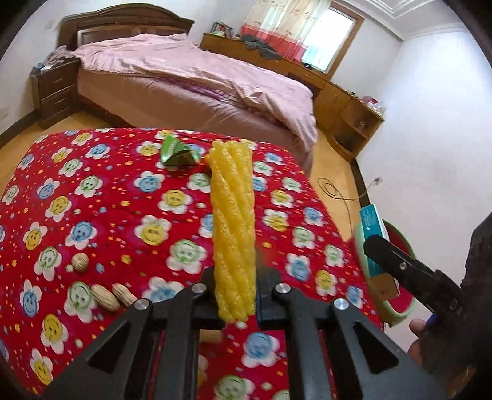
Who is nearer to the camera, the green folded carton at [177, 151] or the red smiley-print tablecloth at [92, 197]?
red smiley-print tablecloth
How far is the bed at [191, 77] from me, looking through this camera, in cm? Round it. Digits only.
78
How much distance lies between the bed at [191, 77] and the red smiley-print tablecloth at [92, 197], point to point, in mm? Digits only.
882
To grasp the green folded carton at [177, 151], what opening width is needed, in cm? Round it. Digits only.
4
